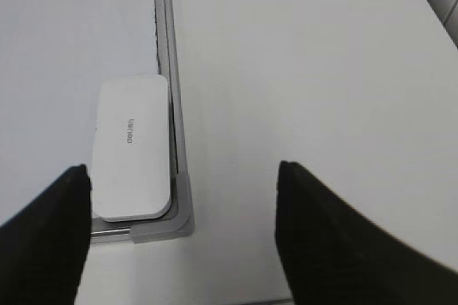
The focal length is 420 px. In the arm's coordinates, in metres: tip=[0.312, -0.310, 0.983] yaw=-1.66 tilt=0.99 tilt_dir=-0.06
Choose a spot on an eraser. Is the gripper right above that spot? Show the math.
Eraser: at (133, 146)
Spot straight below the gripper: (194, 299)
Offset right in the picture: about -0.043 m
Offset up in the picture: about 0.105 m
Picture right, in the arm's axes = (cos(yaw), sin(yaw)) = (cos(-1.66), sin(-1.66)) = (-0.089, -0.996)
Picture up, in the arm's axes = (-sin(yaw), cos(yaw)) = (0.996, -0.089)
Move = offset right * picture right + offset up * picture up = -0.043 * (-0.089, -0.996) + 0.105 * (0.996, -0.089) = (0.108, 0.033) m
Goal = tip + move = (0.312, -0.310) + (0.108, 0.033) = (0.420, -0.277) m
Length of the move = sqrt(0.108^2 + 0.033^2) = 0.113 m
Lined up (within 0.02 m)? 0.113 >= 0.02, so no
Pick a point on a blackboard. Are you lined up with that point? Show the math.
Blackboard: at (39, 25)
Spot straight below the gripper: (194, 299)
Offset right in the picture: about -0.161 m
Offset up in the picture: about 0.283 m
Picture right, in the arm's axes = (cos(yaw), sin(yaw)) = (cos(-1.66), sin(-1.66)) = (-0.089, -0.996)
Picture up, in the arm's axes = (-sin(yaw), cos(yaw)) = (0.996, -0.089)
Move = offset right * picture right + offset up * picture up = -0.161 * (-0.089, -0.996) + 0.283 * (0.996, -0.089) = (0.296, 0.135) m
Goal = tip + move = (0.312, -0.310) + (0.296, 0.135) = (0.608, -0.175) m
Length of the move = sqrt(0.296^2 + 0.135^2) = 0.325 m
Lined up (within 0.02 m)? 0.325 >= 0.02, so no
